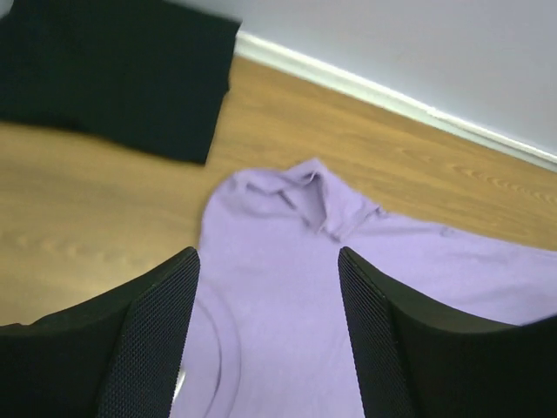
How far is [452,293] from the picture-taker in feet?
1.468

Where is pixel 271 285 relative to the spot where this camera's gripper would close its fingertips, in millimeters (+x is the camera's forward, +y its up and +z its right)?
(232, -63, -4)

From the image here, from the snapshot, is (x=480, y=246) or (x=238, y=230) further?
(x=480, y=246)

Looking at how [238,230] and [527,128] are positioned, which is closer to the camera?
[238,230]

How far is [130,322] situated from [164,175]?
326 millimetres

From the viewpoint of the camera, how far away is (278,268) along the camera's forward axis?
1.278 feet

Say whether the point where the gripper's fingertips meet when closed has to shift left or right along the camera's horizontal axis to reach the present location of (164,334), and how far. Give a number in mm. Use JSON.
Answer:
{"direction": "left", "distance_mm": 31}

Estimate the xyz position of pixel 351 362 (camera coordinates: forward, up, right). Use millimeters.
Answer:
(380, -166, 78)

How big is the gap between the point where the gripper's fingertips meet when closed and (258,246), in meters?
0.244

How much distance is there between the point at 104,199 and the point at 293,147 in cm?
23.5

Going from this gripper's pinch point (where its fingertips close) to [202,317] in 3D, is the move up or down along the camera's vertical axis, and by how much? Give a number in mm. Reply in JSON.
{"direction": "down", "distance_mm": 90}

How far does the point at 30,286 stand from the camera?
31.4cm

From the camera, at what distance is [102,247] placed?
0.343 meters

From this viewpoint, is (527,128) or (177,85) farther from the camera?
(527,128)

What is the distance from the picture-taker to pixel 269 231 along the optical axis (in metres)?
0.401

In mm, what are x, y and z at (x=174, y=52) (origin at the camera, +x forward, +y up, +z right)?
(414, 197, -130)

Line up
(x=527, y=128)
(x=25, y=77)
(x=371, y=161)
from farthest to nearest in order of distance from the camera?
(x=527, y=128) > (x=371, y=161) > (x=25, y=77)

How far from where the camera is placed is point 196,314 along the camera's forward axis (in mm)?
349

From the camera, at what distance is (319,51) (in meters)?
0.496

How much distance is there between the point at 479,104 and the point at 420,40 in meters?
0.165

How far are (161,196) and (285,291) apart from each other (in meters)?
0.174

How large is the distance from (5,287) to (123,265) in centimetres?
10.0

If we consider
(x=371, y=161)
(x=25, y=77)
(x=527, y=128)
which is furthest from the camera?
(x=527, y=128)

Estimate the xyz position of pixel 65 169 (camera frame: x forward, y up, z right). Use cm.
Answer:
(35.7, 4.7, -22.8)

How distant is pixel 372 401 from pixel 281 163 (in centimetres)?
36.0

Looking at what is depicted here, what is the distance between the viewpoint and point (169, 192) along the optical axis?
381 mm

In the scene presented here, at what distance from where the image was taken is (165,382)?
108 millimetres
